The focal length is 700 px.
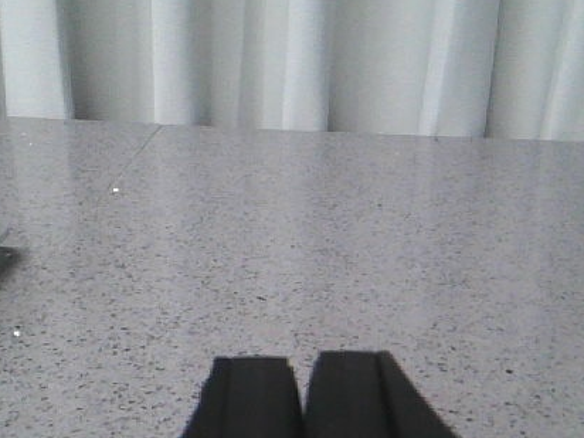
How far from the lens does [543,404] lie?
29.3cm

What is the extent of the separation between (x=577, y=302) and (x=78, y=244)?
288 mm

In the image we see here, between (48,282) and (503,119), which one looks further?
(503,119)

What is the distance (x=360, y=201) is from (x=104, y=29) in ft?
1.214

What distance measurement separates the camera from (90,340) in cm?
32.1

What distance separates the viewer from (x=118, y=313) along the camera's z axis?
34.6cm

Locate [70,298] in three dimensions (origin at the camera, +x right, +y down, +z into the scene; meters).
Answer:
(-0.114, 0.041, 0.359)

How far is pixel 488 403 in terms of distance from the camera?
0.291 metres

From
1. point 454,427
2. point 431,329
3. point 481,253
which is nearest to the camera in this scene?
point 454,427

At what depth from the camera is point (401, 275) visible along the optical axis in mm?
401

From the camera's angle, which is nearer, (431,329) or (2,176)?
(431,329)

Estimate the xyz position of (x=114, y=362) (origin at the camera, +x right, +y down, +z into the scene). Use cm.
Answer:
(-7.8, 6.3, 30.6)

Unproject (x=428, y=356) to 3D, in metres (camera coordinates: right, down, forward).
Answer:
(0.063, 0.063, 0.323)

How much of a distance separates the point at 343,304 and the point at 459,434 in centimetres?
10.9

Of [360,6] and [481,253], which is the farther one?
[360,6]

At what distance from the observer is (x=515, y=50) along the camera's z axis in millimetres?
702

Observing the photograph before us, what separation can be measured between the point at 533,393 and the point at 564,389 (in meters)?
0.016

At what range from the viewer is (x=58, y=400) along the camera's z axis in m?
0.280

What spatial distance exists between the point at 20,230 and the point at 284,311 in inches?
7.50

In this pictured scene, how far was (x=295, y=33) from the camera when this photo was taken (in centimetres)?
69.0

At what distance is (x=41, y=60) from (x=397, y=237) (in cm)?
43.4

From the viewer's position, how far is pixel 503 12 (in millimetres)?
690

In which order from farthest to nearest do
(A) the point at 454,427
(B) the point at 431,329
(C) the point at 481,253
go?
1. (C) the point at 481,253
2. (B) the point at 431,329
3. (A) the point at 454,427
